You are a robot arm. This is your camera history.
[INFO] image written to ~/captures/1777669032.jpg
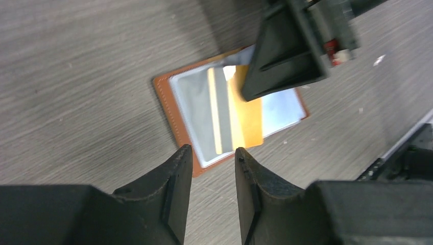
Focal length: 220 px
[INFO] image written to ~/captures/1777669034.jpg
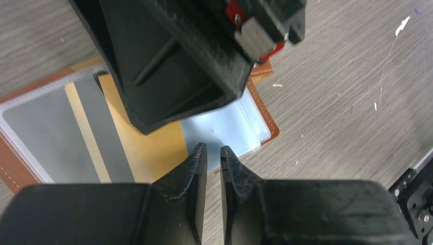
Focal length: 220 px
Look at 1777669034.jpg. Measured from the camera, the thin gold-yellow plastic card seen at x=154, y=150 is 13.7 centimetres away.
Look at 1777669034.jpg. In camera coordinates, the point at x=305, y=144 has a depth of 19.6 centimetres.
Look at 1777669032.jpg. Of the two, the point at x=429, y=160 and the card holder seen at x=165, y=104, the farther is the point at x=429, y=160.
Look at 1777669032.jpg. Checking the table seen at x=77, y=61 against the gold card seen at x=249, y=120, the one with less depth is the table.
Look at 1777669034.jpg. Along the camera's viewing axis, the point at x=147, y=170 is 13.7 centimetres out.
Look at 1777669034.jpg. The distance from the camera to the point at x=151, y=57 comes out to 8.2 centimetres.
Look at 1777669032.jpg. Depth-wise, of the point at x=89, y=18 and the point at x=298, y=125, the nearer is the point at x=89, y=18.
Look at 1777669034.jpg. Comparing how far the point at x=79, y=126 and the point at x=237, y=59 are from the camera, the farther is the point at x=79, y=126.
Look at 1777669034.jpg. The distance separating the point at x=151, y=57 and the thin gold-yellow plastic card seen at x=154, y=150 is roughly 7.0 centimetres.
